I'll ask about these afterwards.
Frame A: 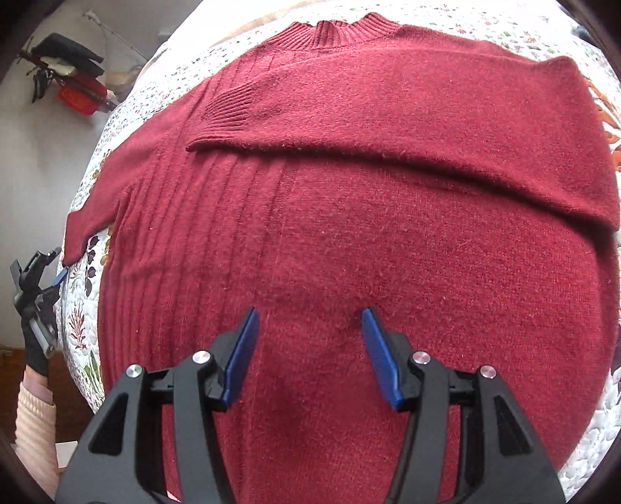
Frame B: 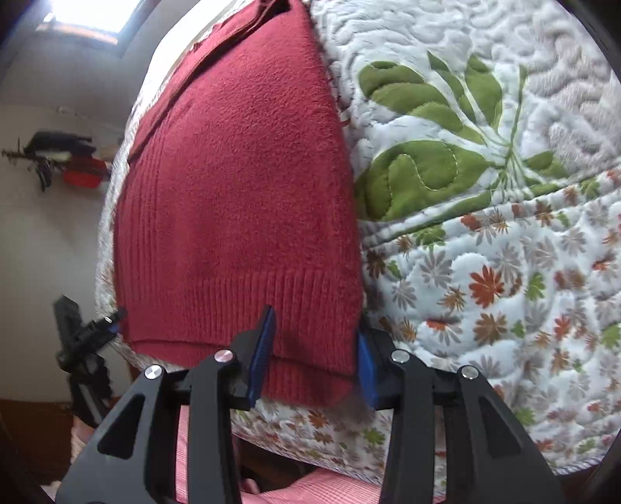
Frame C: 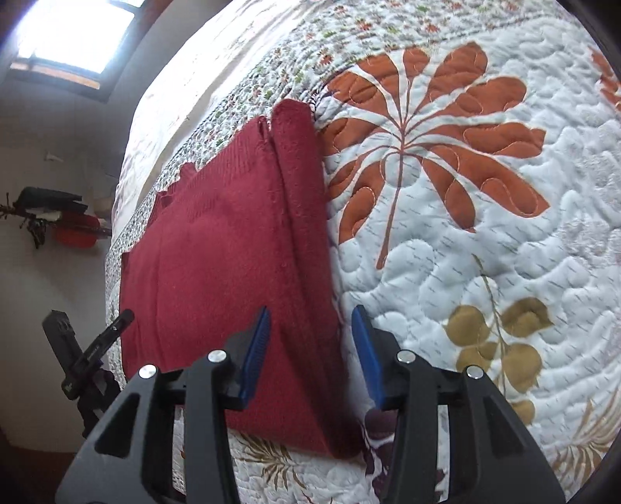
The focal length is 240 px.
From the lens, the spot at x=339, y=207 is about 5 inches away.
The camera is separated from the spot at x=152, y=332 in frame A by 6 inches.
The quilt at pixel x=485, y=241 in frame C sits 3 inches from the camera.
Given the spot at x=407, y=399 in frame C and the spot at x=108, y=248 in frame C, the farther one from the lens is the spot at x=108, y=248 in frame C.
